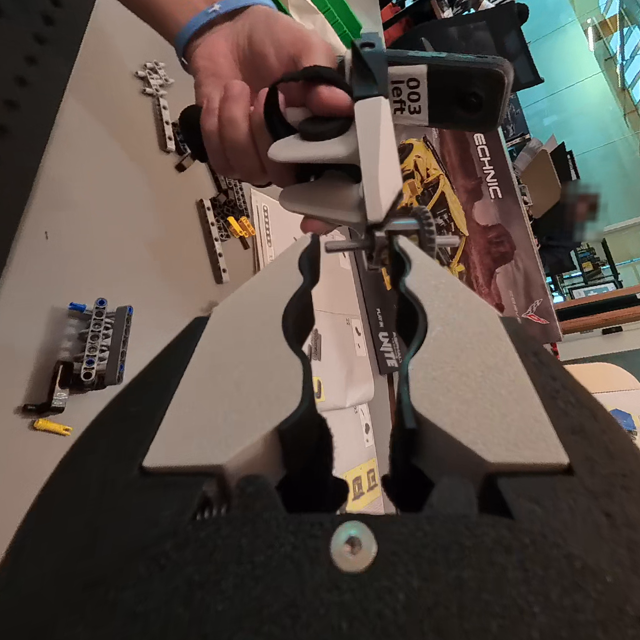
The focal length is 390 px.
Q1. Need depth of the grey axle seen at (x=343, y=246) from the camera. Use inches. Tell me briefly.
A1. Roughly 5.8 in from the viewpoint.

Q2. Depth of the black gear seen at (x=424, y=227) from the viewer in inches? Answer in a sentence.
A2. That's 5.5 in.

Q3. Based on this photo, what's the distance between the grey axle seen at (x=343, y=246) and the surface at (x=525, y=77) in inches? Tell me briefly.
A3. Around 63.1 in, point to point.

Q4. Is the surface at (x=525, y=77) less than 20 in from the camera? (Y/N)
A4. N

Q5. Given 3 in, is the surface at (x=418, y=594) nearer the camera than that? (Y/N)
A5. Y

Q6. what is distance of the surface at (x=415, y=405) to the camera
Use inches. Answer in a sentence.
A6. The depth is 2.9 in.

